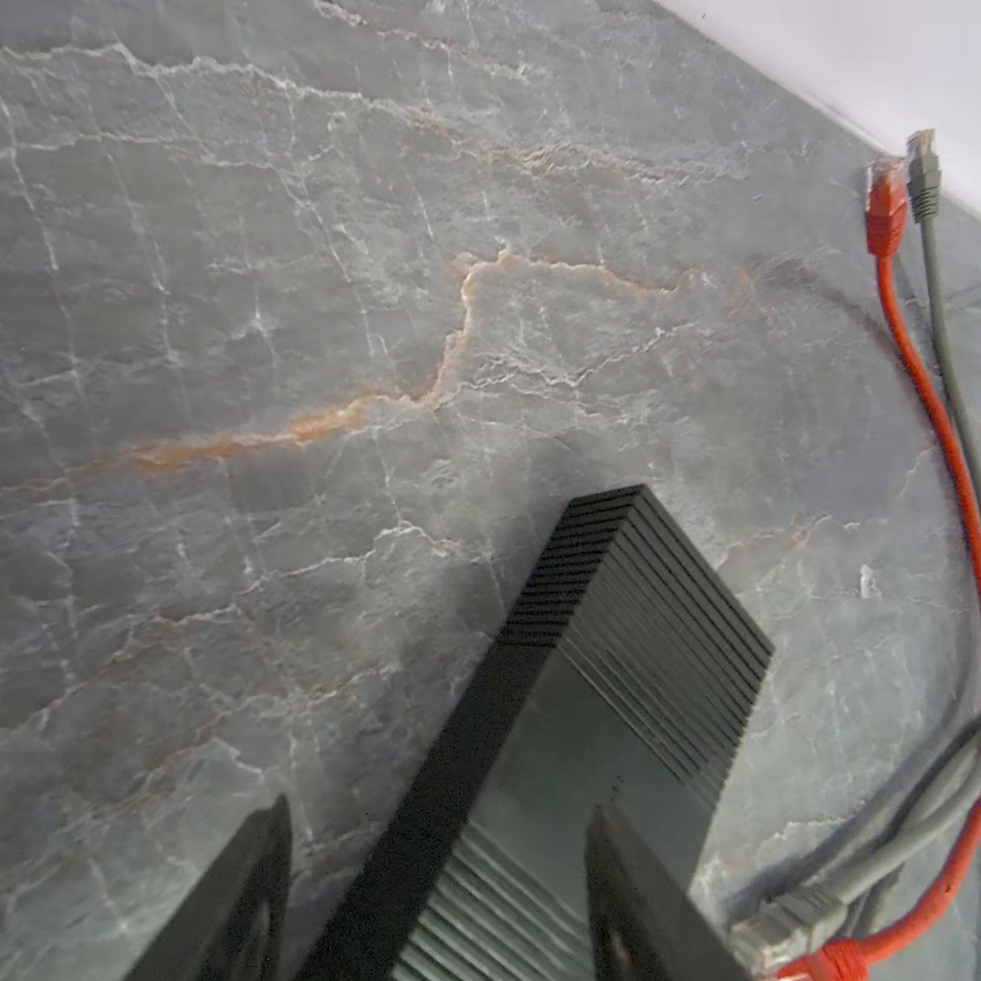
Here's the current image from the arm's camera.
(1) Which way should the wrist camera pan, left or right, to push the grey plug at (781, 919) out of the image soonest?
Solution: left
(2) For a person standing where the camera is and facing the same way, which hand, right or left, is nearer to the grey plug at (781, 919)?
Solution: right
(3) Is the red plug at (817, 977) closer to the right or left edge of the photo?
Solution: right
